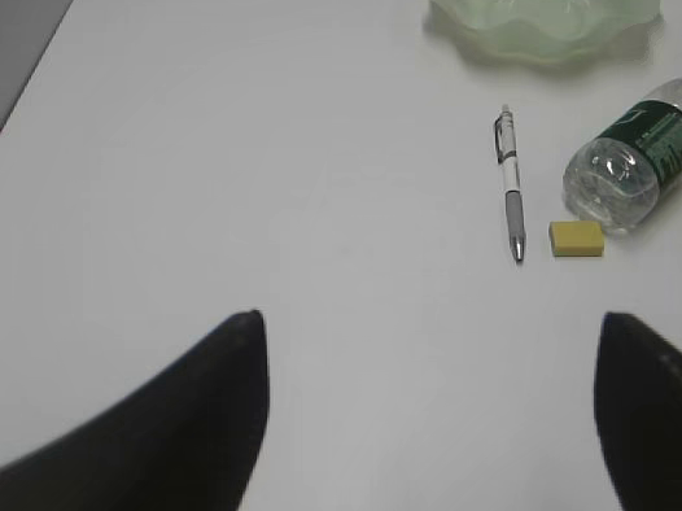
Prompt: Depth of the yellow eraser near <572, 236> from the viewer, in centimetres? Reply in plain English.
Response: Relative to the camera, the yellow eraser near <572, 236> sits at a depth of 41.3 centimetres.

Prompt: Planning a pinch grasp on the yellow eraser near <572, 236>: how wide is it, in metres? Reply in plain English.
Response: Measured across, the yellow eraser near <572, 236> comes to 0.024 metres.

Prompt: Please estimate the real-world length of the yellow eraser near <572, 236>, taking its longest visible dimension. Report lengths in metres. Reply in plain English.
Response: Measured end to end, the yellow eraser near <572, 236> is approximately 0.033 metres.

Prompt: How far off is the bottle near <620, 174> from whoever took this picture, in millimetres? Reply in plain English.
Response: The camera sees the bottle near <620, 174> at a depth of 401 millimetres.

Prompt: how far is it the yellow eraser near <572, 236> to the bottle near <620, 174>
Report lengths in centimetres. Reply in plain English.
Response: The segment joining the yellow eraser near <572, 236> and the bottle near <620, 174> has a length of 5.0 centimetres.

